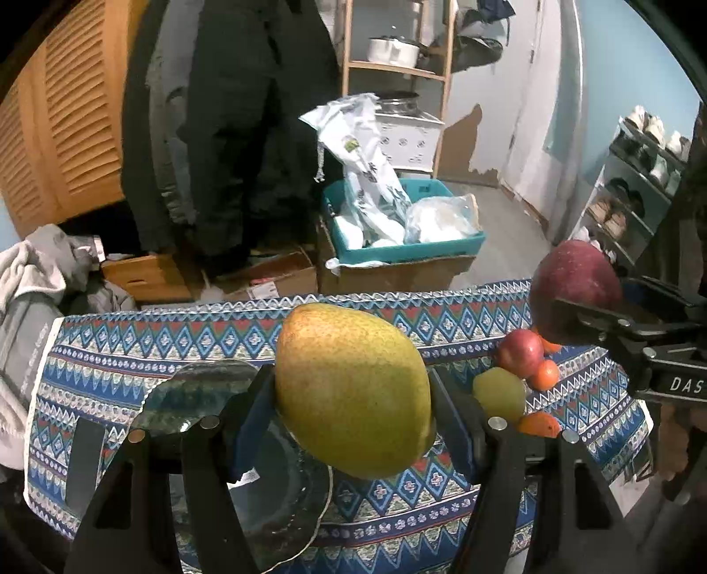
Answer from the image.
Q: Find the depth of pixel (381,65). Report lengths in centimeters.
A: About 51.8 cm from the camera.
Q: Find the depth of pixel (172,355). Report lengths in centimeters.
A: About 32.2 cm from the camera.
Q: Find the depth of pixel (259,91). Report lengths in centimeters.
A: About 37.0 cm from the camera.
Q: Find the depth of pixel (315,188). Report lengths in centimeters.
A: About 57.6 cm from the camera.
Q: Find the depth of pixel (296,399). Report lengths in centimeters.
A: About 9.0 cm from the camera.
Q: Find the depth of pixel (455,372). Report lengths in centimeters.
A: About 34.5 cm from the camera.
